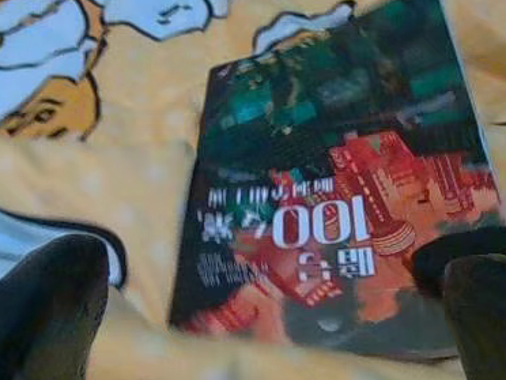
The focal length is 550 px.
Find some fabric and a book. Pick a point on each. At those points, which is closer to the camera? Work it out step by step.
Fabric: at (2, 68), depth: about 47.7 cm
Book: at (343, 155), depth: about 26.5 cm
Compare the depths: 26.5 < 47.7
Closer to the camera: book
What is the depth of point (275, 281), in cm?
23.1
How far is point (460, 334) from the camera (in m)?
0.095
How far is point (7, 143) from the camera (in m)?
0.293
